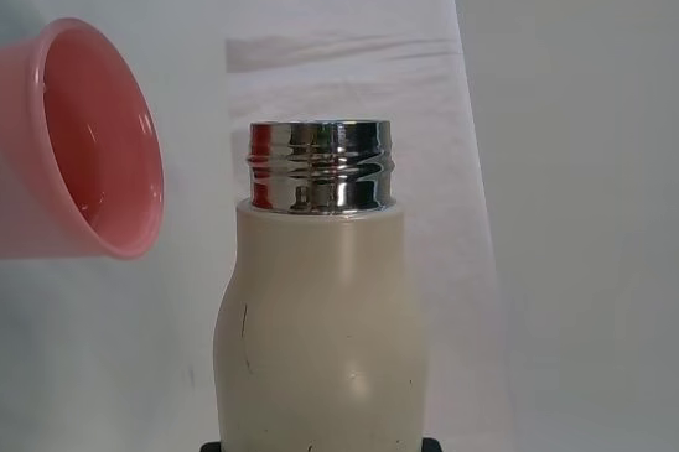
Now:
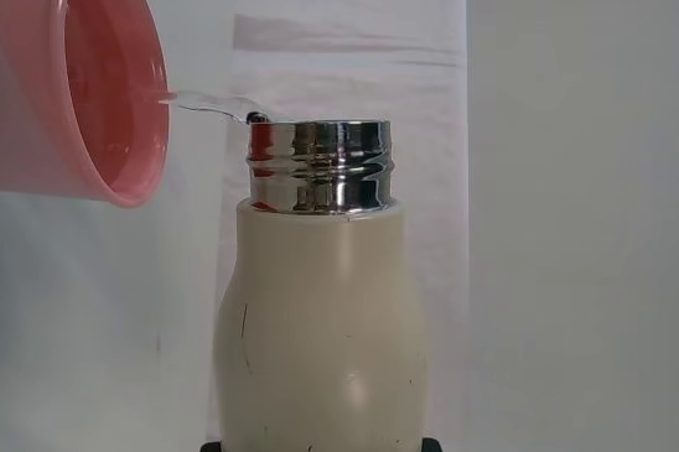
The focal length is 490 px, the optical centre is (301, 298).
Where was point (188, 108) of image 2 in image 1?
[191, 139]
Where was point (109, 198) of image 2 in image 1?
[109, 253]
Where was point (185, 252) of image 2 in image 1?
[206, 279]
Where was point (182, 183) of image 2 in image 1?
[195, 213]
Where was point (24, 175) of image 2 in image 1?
[29, 244]
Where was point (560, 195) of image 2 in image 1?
[579, 164]
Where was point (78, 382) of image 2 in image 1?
[117, 422]
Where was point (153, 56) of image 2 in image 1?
[137, 108]
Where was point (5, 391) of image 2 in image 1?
[47, 442]
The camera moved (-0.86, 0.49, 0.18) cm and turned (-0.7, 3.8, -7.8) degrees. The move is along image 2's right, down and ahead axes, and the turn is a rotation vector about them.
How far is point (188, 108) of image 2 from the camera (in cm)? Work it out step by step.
Same point in image 1: (191, 139)
Lens distortion: small
Without the rotation = (191, 139) rotated by (0.7, -3.8, 7.8) degrees = (180, 114)
Disparity in x = 180 - 188 = -8 px, too small to triangulate
Depth ≈ 44.0 cm
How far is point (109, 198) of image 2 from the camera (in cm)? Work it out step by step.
Same point in image 1: (109, 253)
Lens distortion: small
Without the rotation = (109, 253) rotated by (0.7, -3.8, 7.8) degrees = (79, 217)
Disparity in x = 79 - 109 = -30 px
Pixels from centre = 79 - 301 = -222 px
Depth = (focal length · move right - pixels from centre · move ahead) / disparity = (490 · (-0.86) - (-222) · 0.18) / (-30) = (-421.4 - (-39.96)) / (-30) = -381.44 / (-30) = 12.7 cm
